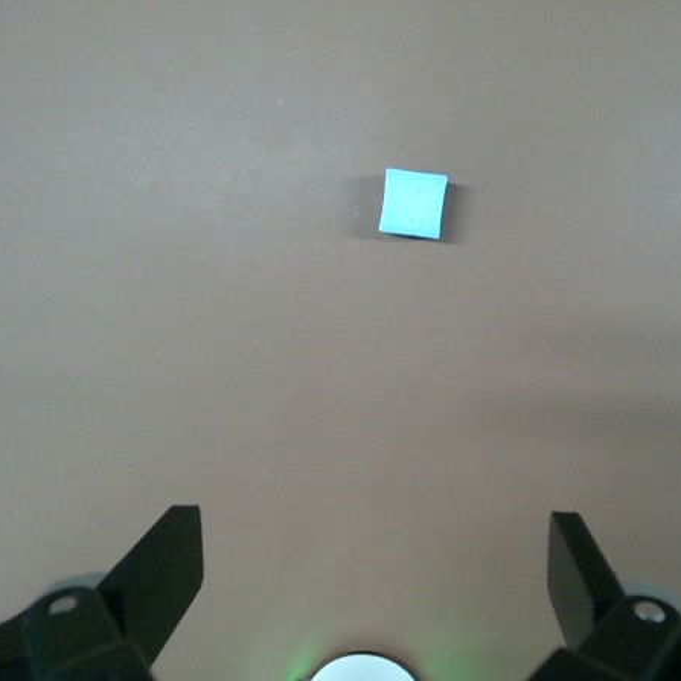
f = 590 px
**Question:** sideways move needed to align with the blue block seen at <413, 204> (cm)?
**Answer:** 1.0 cm to the right

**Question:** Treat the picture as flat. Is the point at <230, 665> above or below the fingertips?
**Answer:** Below

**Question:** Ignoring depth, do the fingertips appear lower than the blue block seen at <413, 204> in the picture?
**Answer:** Yes

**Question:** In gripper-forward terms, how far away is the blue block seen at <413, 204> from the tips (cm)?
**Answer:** About 42.7 cm

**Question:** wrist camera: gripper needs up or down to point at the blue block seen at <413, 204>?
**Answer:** Up

